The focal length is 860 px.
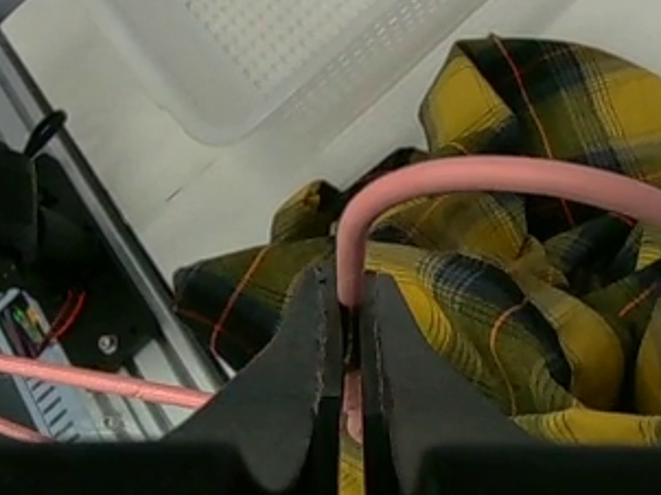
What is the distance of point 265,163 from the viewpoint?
0.641 m

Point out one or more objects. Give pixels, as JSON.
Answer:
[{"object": "pink hanger", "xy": [552, 185]}]

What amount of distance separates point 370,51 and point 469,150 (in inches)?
4.01

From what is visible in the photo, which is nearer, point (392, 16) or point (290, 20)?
point (392, 16)

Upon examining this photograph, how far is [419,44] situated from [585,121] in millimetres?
147

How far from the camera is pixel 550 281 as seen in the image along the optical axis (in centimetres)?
43.3

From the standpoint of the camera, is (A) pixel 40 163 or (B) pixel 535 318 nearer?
(B) pixel 535 318

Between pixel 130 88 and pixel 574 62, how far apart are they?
37.2cm

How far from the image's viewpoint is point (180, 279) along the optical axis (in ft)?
1.255

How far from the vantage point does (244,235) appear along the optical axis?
630 mm

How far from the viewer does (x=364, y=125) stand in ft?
2.029

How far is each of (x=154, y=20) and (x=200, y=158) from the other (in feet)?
0.382

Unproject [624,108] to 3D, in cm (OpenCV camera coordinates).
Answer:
(18.1, -8.5, 51.4)

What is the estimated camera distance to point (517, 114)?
1.741 feet

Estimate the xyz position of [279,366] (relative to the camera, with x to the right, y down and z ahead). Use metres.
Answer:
(-0.006, 0.013, 0.099)

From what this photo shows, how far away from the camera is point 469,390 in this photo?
0.299 ft

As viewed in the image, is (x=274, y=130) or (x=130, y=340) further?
(x=130, y=340)

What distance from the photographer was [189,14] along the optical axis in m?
0.706
